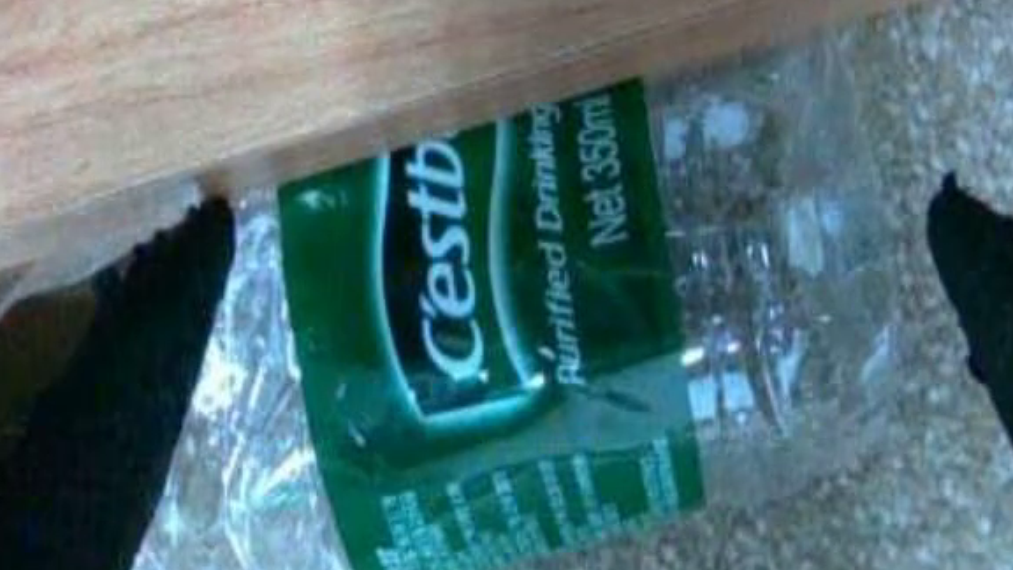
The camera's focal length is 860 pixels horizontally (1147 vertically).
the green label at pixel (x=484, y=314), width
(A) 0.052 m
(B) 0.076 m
(A)
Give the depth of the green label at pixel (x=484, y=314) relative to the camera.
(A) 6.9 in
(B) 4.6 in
(B)
